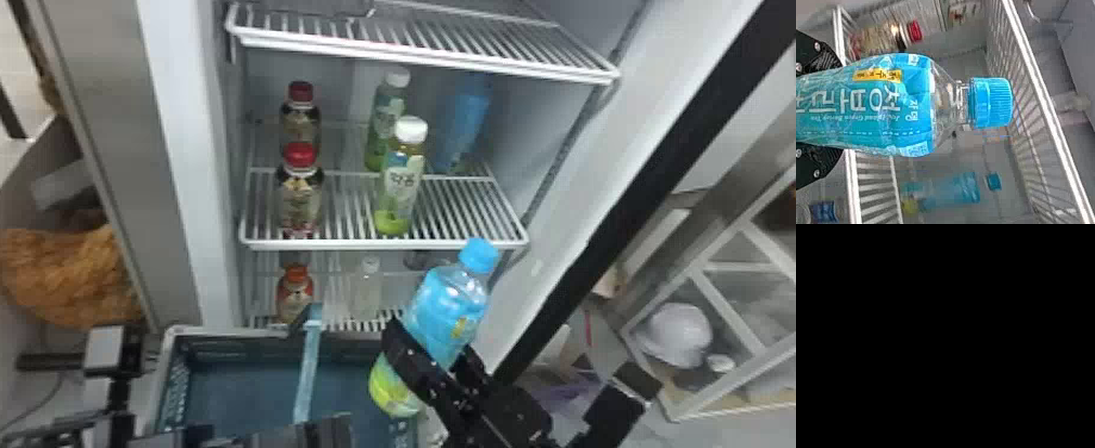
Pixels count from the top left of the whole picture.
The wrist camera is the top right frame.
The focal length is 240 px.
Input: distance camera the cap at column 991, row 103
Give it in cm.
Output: Its depth is about 12.0 cm.
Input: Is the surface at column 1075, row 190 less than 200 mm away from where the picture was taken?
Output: no
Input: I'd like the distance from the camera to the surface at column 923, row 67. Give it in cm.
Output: Its depth is about 12.1 cm.
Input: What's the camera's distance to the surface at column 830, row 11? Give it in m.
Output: The surface at column 830, row 11 sits about 0.421 m away.
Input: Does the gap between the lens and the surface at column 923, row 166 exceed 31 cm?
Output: yes
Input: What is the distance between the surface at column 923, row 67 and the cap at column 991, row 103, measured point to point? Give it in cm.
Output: Looks like 3.9 cm.
